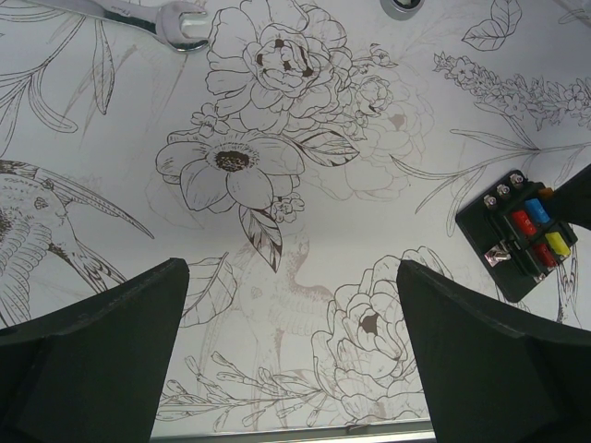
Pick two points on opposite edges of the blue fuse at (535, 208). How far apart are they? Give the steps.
True size ~ 1.9 cm
Edge pixels: (530, 200), (543, 222)
Size in the image = sqrt((543 - 530)**2 + (222 - 200)**2) = 26 px
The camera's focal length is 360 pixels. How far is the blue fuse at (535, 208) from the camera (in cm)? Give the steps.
Depth = focal length * true size / size in the image = 360 * 1.9 / 26 = 26.3 cm
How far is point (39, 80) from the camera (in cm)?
23.0
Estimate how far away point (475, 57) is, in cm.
29.2
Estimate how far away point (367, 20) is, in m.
0.275
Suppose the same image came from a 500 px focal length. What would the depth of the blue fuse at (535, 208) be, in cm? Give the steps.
Depth = focal length * true size / size in the image = 500 * 1.9 / 26 = 36.5 cm
